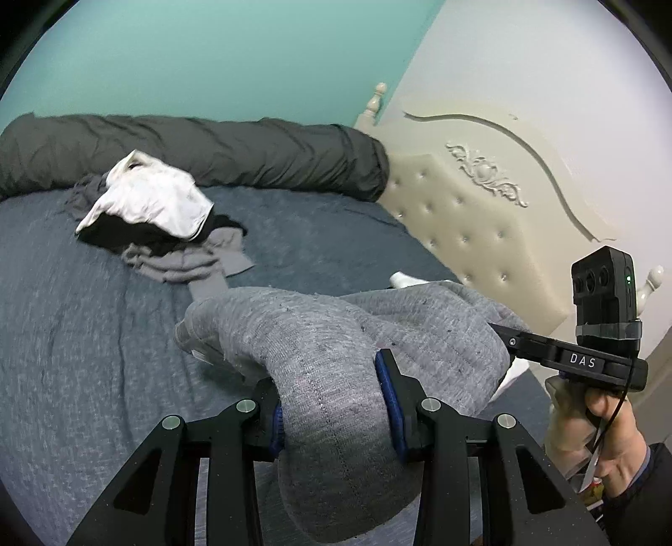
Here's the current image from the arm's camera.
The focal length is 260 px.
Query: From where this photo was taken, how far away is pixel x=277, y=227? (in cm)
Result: 72.7 cm
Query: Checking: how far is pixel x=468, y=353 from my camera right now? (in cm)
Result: 14.3 cm
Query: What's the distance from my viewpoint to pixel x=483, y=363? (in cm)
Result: 14.1 cm
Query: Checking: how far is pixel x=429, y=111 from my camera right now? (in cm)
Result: 82.3 cm
